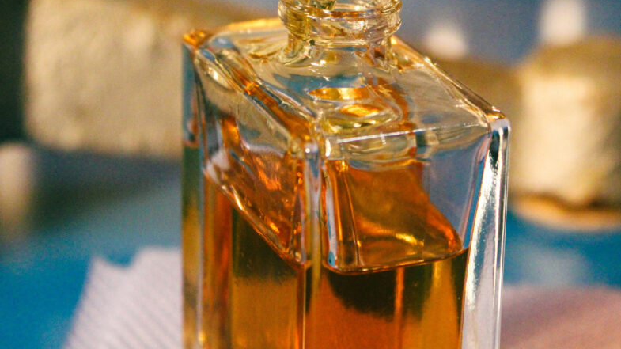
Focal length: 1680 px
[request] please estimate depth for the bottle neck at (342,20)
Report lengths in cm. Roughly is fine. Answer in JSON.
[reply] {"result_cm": 21}
